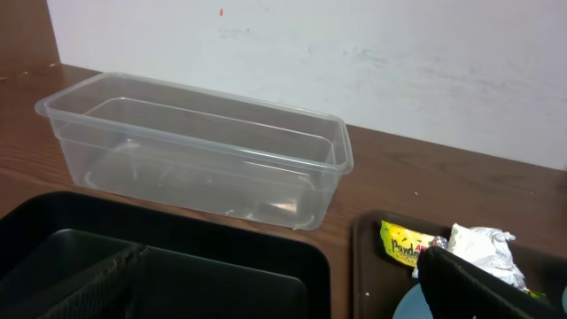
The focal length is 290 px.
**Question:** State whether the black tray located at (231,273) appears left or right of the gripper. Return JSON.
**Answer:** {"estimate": "left"}

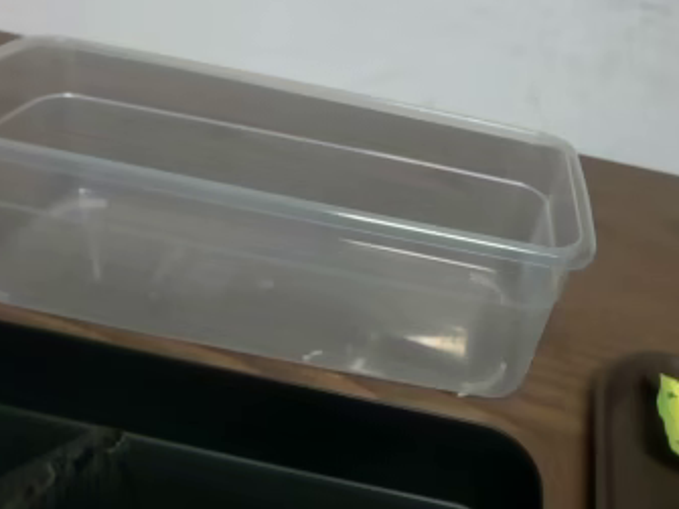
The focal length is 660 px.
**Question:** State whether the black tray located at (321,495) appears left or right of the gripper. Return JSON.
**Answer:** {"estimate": "left"}

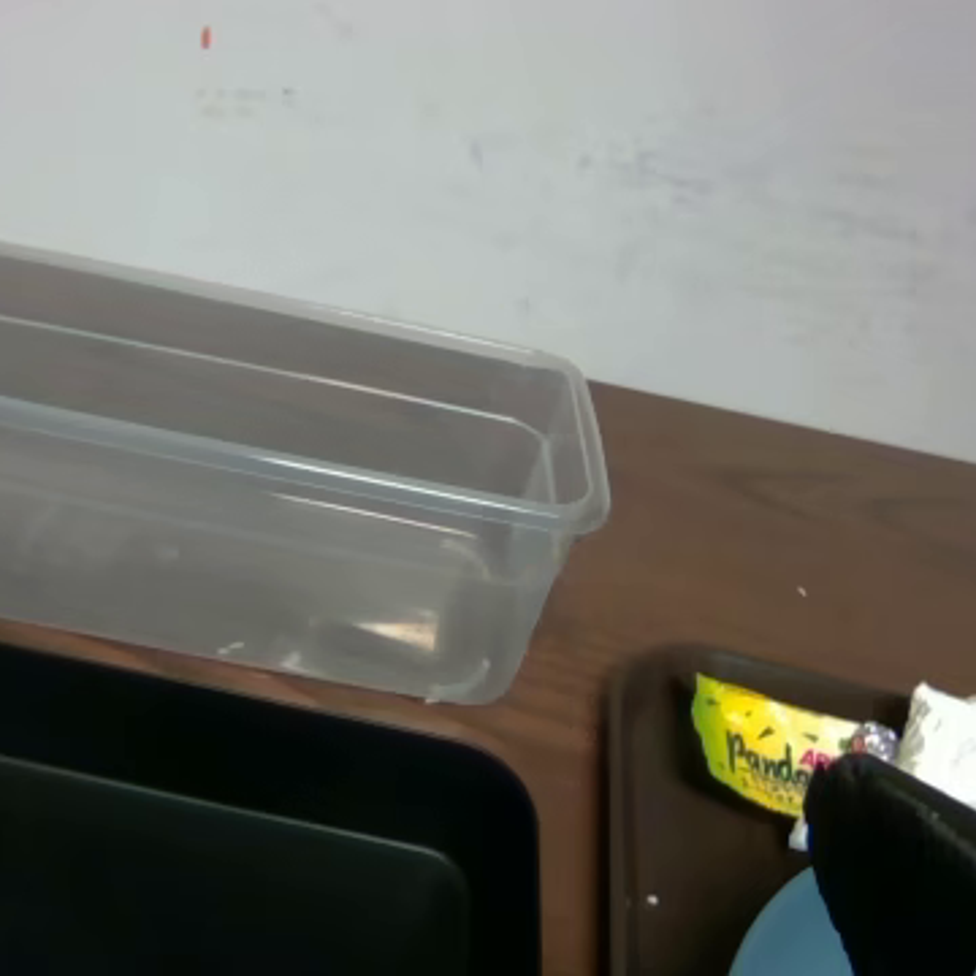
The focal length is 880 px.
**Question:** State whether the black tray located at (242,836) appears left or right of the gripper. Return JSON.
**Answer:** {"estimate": "left"}

